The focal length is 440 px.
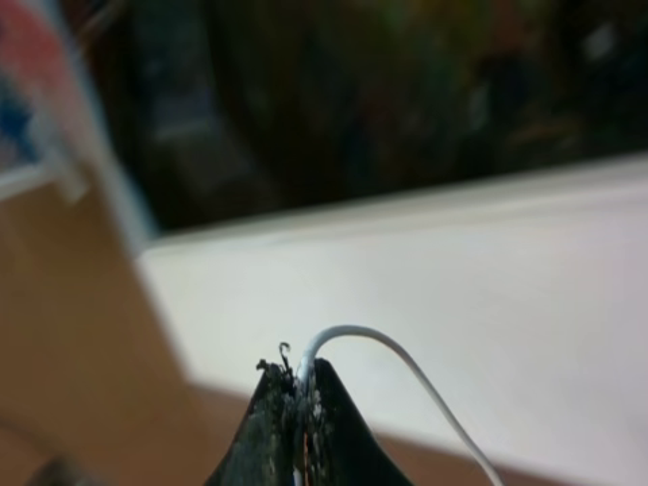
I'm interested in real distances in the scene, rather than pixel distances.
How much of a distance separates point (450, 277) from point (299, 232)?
0.237 metres

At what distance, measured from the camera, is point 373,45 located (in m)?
0.688

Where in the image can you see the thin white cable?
[408, 363]

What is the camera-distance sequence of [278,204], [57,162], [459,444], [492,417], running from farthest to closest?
1. [57,162]
2. [278,204]
3. [459,444]
4. [492,417]

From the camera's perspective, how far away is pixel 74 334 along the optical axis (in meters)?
0.923

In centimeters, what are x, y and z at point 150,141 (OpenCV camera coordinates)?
(-39.0, -23.0, 95.4)

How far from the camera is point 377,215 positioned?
0.588 metres

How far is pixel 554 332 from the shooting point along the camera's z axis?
498 mm

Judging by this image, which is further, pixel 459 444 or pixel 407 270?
pixel 459 444

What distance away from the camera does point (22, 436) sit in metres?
0.830

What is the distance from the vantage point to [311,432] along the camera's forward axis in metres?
0.068

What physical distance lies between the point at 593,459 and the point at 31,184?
1.073 meters

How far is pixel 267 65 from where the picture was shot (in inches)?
31.21

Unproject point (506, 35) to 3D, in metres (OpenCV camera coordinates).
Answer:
(0.235, -0.268, 0.581)

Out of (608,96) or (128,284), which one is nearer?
(608,96)

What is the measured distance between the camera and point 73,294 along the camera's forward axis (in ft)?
3.044

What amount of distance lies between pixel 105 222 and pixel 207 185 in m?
0.303

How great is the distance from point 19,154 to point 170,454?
705 millimetres
